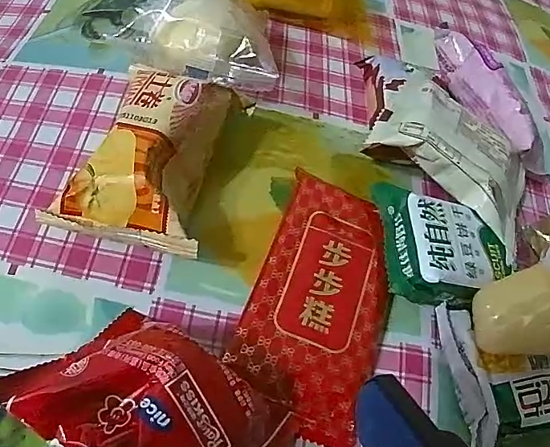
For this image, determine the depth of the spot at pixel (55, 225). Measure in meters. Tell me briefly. Roughly 0.189 meters.
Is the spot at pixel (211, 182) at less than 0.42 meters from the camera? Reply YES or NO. YES
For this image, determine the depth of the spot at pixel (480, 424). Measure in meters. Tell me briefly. That's 0.167 meters.
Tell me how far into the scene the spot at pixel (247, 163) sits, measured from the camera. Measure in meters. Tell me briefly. 0.241 meters.
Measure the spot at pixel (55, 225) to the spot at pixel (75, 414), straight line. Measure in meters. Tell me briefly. The distance is about 0.088 meters.
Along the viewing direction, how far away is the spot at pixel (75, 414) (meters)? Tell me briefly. I'd say 0.130 meters.
